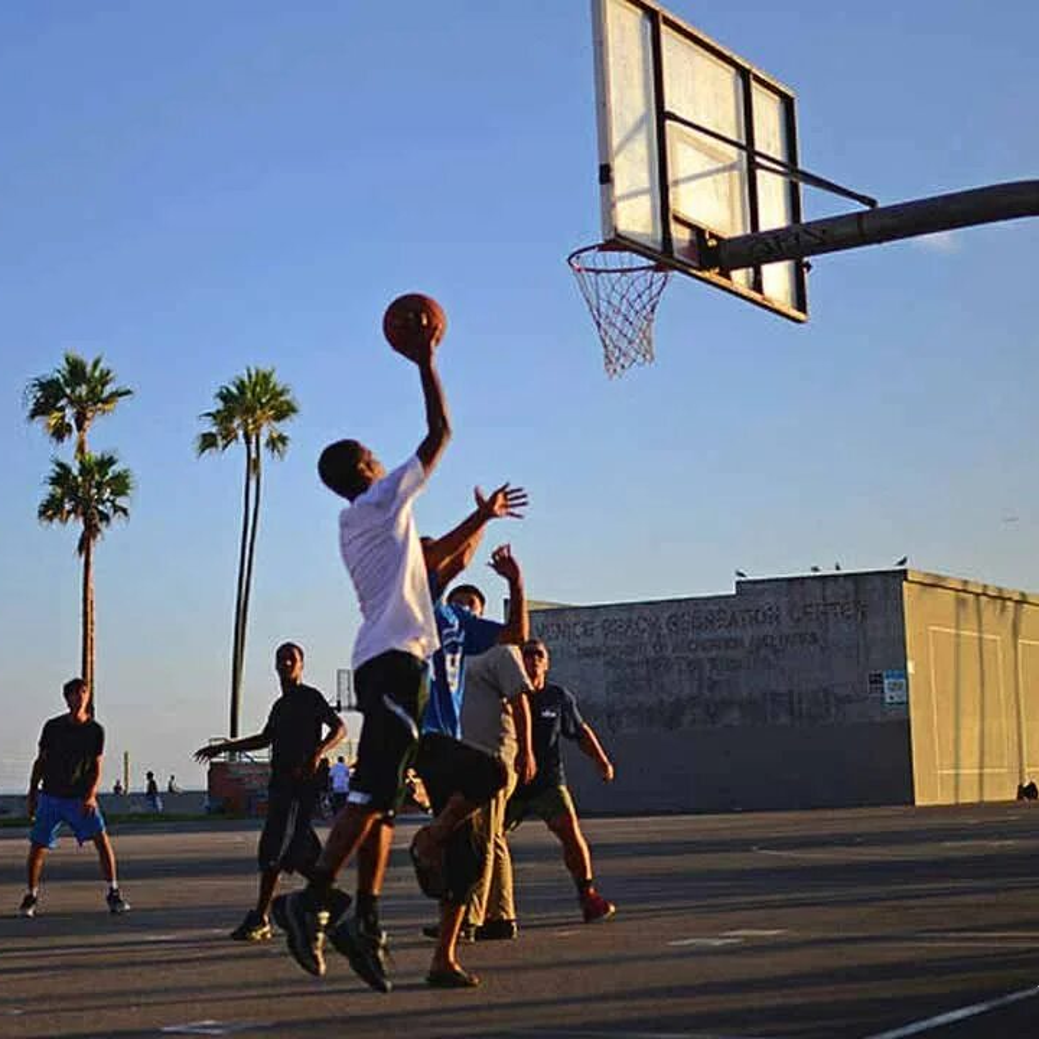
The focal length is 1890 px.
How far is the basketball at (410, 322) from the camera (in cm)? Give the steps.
Edges: (414, 292), (414, 361)
True size ≈ 27.0 cm
Size in the image = 361 - 292 = 69 px
Distance = focal length × true size / size in the image = 1890 × 27.0 / 69 = 739.6 cm
